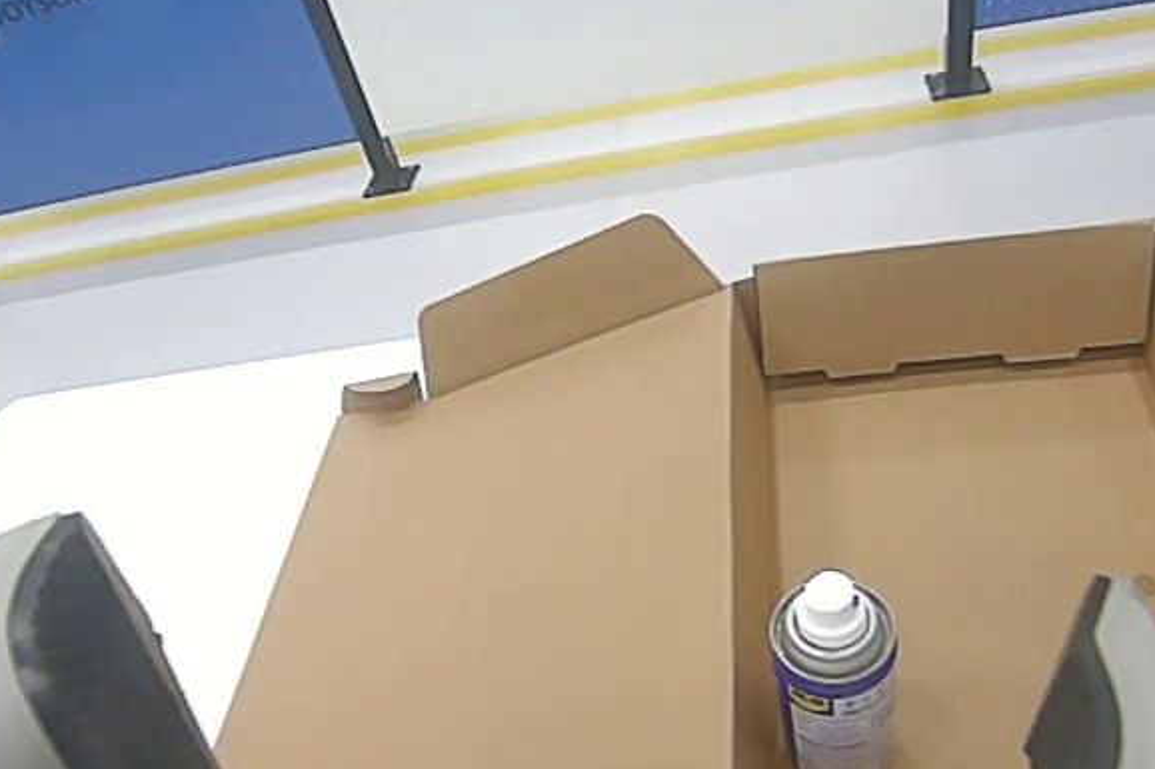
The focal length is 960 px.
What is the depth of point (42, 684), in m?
0.092
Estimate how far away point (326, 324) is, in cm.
212.1
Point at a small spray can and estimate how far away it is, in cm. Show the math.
Pixel: (842, 692)
Edges: (774, 681), (898, 681)
Size in the image = 898 − 774 = 124 px
True size ≈ 4.3 cm
Depth = focal length × true size ÷ size in the image = 960 × 4.3 ÷ 124 = 33.3 cm
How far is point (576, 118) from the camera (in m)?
2.484
